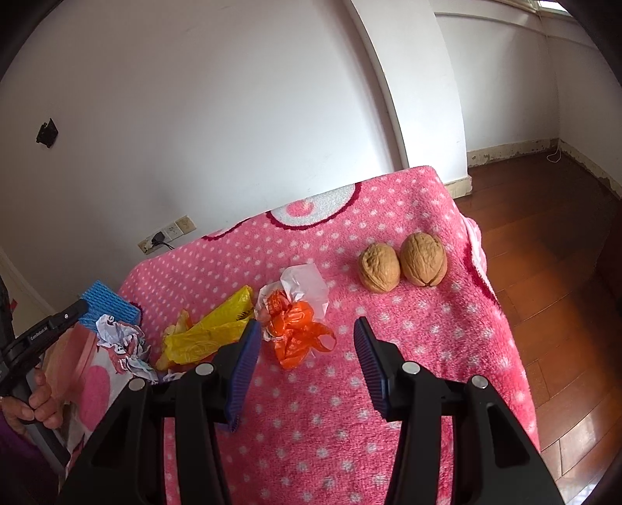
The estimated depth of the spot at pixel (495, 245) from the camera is 672mm.
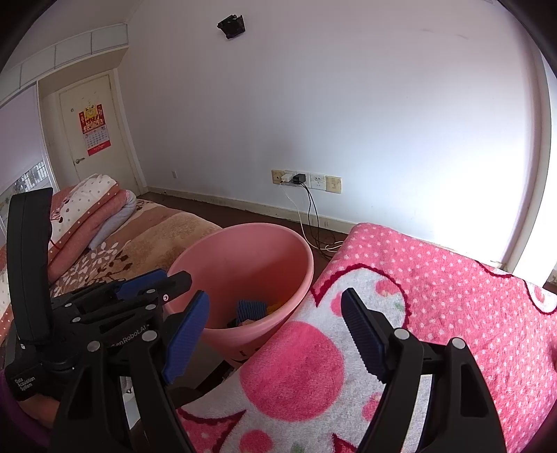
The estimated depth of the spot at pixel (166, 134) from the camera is 1701mm.
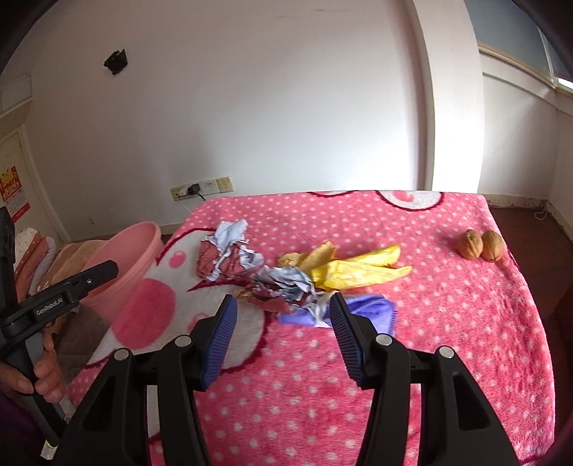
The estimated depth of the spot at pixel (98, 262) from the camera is 356mm.
